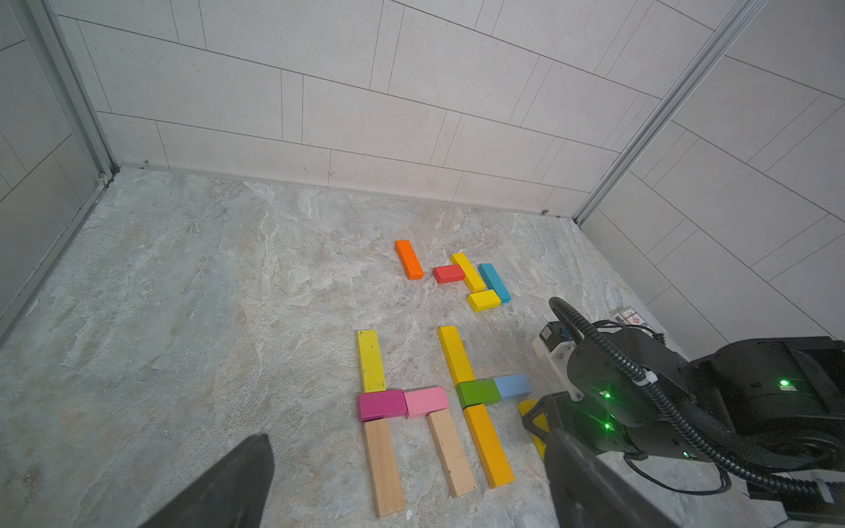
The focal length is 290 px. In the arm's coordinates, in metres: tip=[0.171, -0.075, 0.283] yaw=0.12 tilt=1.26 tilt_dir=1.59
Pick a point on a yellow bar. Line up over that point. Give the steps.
Yellow bar: at (368, 338)
Going straight down, the gripper lands: below the picture
Error right in the picture ≈ 0.015 m
Error up in the picture ≈ 0.208 m
Picture right, in the arm's axes = (cos(yaw), sin(yaw)) = (cos(0.12), sin(0.12)) = (0.993, 0.120)
Picture up, in the arm's axes = (-sin(yaw), cos(yaw)) = (-0.120, 0.993)
Move = error right * picture right + error up * picture up = 0.015 * (0.993, 0.120) + 0.208 * (-0.120, 0.993) = (-0.010, 0.208) m
New position = tip + move = (0.171, -0.075) + (-0.010, 0.208) = (0.161, 0.133) m
Distance to move = sqrt((-0.010)^2 + 0.208^2) = 0.208 m
Already lined up (within 0.02 m)? 0.208 >= 0.02, so no
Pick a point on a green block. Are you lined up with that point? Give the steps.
Green block: at (479, 391)
Going straight down, the gripper lands: below the picture
Error right in the picture ≈ 0.181 m
Error up in the picture ≈ 0.154 m
Picture right, in the arm's axes = (cos(yaw), sin(yaw)) = (cos(0.12), sin(0.12)) = (0.993, 0.120)
Picture up, in the arm's axes = (-sin(yaw), cos(yaw)) = (-0.120, 0.993)
Move = error right * picture right + error up * picture up = 0.181 * (0.993, 0.120) + 0.154 * (-0.120, 0.993) = (0.161, 0.175) m
New position = tip + move = (0.171, -0.075) + (0.161, 0.175) = (0.332, 0.100) m
Distance to move = sqrt(0.161^2 + 0.175^2) = 0.238 m
Lined up (within 0.02 m)? 0.238 >= 0.02, so no
